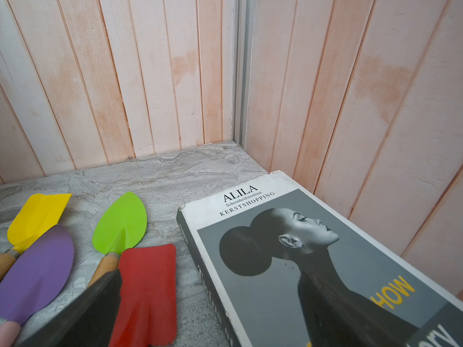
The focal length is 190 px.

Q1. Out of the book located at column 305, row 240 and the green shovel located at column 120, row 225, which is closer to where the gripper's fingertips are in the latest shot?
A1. book

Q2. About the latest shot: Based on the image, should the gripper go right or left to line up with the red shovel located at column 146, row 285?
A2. left

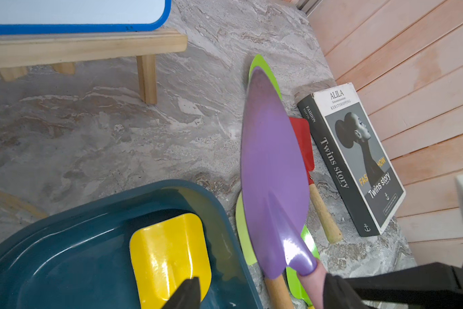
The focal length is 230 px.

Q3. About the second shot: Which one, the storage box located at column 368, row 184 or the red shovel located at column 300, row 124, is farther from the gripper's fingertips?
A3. storage box

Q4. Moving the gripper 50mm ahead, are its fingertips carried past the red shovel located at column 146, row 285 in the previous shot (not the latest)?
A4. no

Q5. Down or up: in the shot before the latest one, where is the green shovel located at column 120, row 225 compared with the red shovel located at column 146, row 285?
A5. up

